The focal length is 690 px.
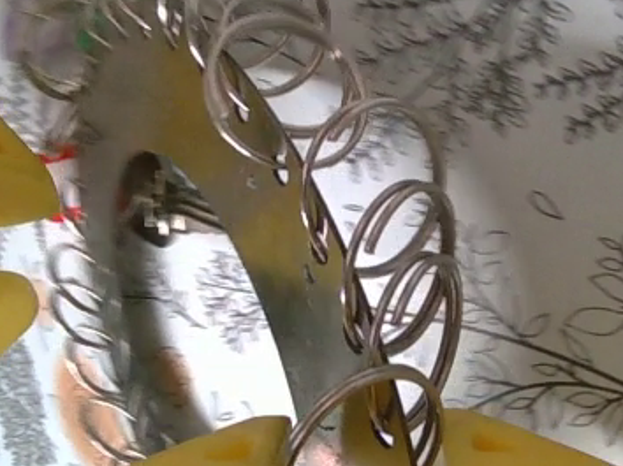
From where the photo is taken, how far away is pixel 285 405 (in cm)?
15.3

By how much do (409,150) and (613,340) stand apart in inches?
1.70

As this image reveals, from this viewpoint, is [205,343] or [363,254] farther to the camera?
[205,343]

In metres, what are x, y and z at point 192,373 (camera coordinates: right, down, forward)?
(-0.029, 0.035, 0.176)

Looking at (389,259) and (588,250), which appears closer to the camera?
(588,250)

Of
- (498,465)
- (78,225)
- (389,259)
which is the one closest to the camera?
(498,465)

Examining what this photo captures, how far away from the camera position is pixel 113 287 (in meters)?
0.19

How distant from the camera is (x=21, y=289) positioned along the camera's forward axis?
0.441 ft

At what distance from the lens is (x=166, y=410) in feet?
0.62

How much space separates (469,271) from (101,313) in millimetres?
127

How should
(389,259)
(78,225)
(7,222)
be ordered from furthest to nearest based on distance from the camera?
1. (78,225)
2. (7,222)
3. (389,259)

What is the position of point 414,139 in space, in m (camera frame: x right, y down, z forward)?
(0.017, -0.016, 0.113)

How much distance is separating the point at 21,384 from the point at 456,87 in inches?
8.56

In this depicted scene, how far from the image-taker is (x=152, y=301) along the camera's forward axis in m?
0.18

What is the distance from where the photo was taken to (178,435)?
187 millimetres

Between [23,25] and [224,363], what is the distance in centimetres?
11.9

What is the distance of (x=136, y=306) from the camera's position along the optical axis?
18.8 centimetres

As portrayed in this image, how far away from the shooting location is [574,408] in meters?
0.10

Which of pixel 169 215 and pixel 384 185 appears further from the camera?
pixel 169 215

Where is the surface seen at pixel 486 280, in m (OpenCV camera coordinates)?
(0.028, 0.007, 0.109)

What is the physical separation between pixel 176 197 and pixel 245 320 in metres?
0.03

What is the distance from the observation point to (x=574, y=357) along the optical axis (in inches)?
3.97

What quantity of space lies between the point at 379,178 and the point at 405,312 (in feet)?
0.08
